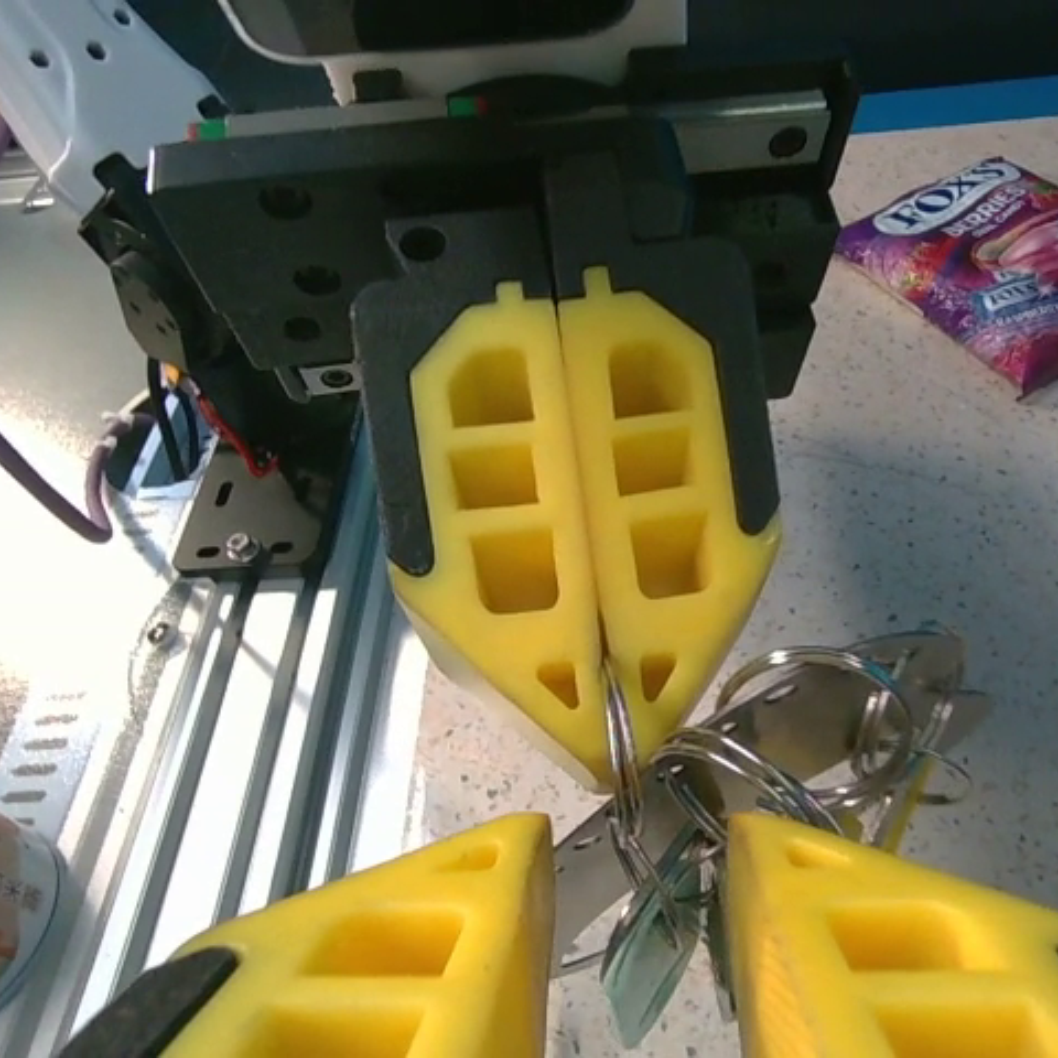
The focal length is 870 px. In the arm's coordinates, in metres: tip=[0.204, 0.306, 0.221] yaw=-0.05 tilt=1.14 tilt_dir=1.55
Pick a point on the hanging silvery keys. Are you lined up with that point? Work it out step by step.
Hanging silvery keys: at (662, 937)
Where the gripper would land if lowered straight down: (653, 930)
Offset right in the picture ≈ 0.001 m
Offset up in the picture ≈ 0.000 m
Picture right, in the arm's axes = (cos(yaw), sin(yaw)) = (cos(-0.05), sin(-0.05)) = (0.999, -0.050)
Picture up, in the arm's axes = (-sin(yaw), cos(yaw)) = (0.050, 0.999)
Move = offset right × picture right + offset up × picture up = 0.001 × (0.999, -0.050) + 0.000 × (0.050, 0.999) = (0.001, 0.000) m
New position = tip + move = (0.204, 0.306) + (0.001, 0.000) = (0.205, 0.306) m
Length of the move = √(0.001² + 0.000²) = 0.001 m
Lined up (within 0.02 m)? 0.001 < 0.02, so yes
